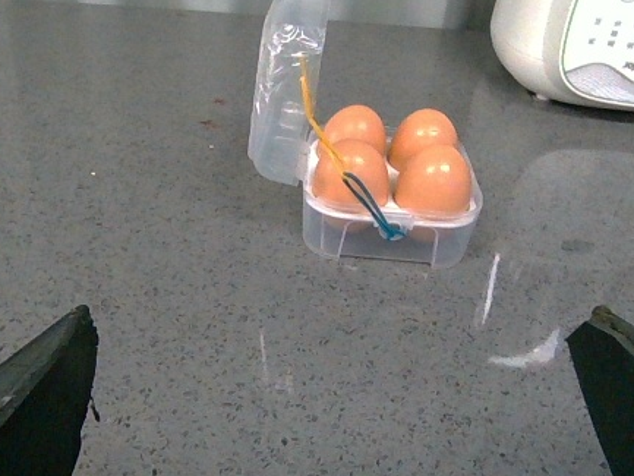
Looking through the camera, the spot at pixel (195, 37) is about 66 centimetres away.
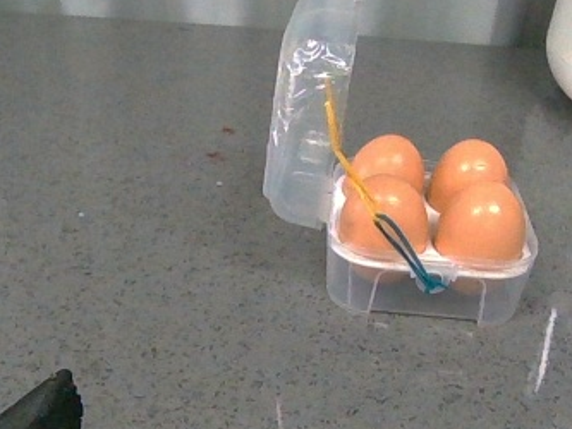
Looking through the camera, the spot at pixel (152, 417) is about 27 centimetres away.
